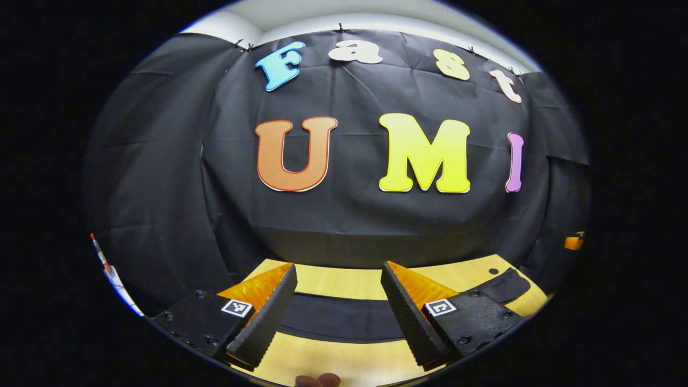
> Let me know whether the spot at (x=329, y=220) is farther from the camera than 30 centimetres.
Yes.
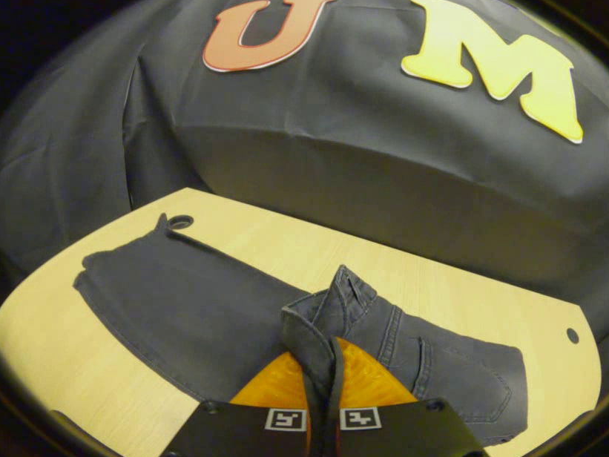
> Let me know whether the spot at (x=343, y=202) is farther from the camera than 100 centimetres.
No.
